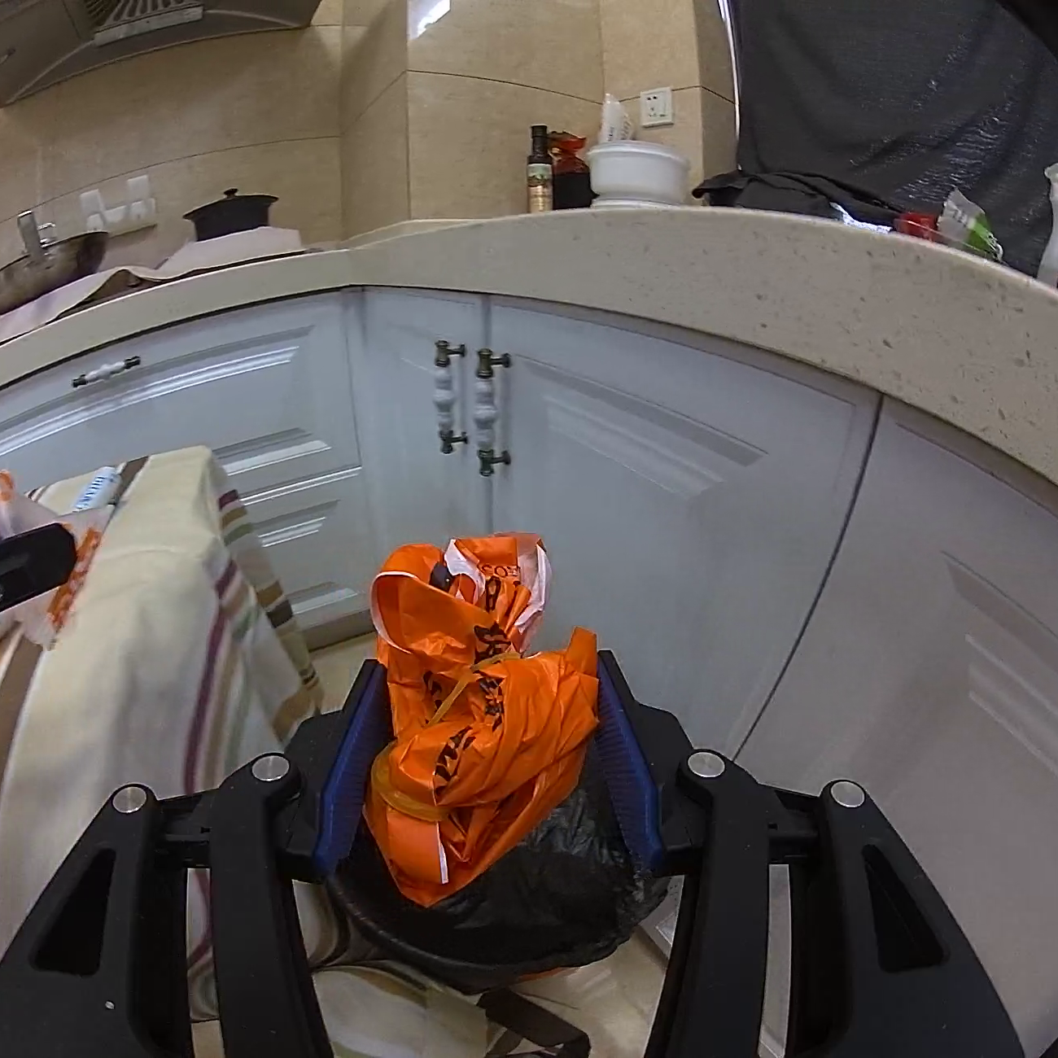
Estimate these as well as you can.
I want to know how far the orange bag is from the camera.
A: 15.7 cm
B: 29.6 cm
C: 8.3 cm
C
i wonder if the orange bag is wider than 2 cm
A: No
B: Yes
B
